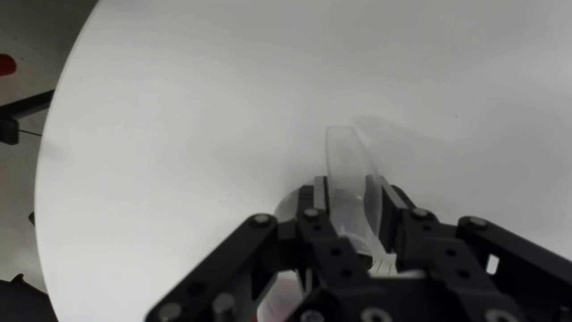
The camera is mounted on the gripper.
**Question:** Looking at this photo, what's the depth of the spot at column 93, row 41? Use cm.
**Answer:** 22.4 cm

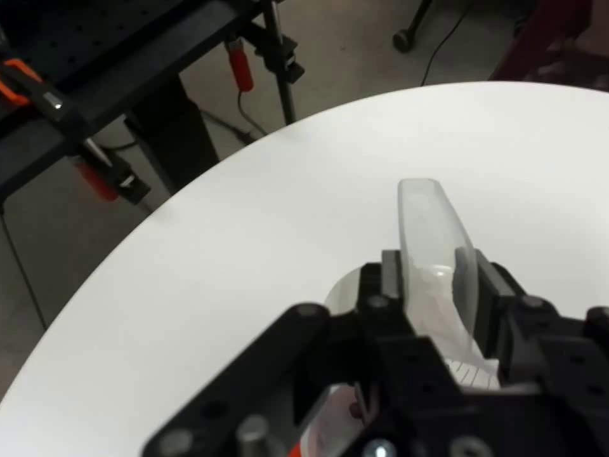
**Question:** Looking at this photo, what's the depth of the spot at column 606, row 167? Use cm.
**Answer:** 43.0 cm

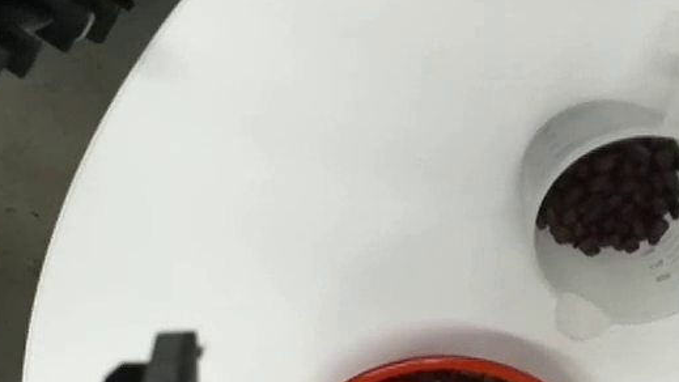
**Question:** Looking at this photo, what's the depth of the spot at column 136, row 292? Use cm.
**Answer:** 52.3 cm

